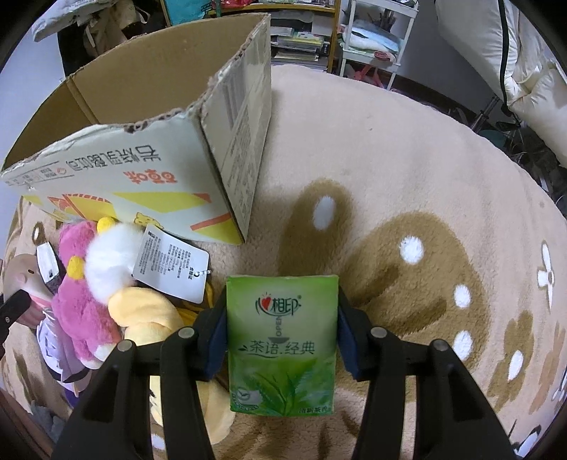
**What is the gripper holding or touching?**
A green plastic packet

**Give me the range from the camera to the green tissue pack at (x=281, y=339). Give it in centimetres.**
8.8 cm

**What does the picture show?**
A black gripper is at a green packet on a beige and brown patterned cloth, beside an open cardboard box, some soft toys and a white tag.

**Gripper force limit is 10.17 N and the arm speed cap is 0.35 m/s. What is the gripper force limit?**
The gripper force limit is 10.17 N.

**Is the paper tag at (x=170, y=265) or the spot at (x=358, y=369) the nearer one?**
the spot at (x=358, y=369)

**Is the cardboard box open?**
Yes, it's open.

